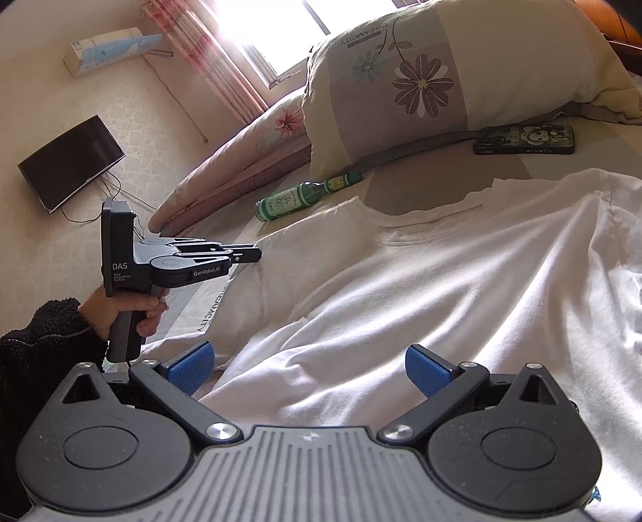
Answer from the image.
the T-shirt at (441,273) z-depth ... 237 mm
pixel (97,219) depth from viewpoint ... 1612 mm
farther from viewpoint pixel (506,318) vs pixel (360,291) ... pixel (360,291)
depth separation pixel (420,306) to pixel (332,339) ... 35 mm
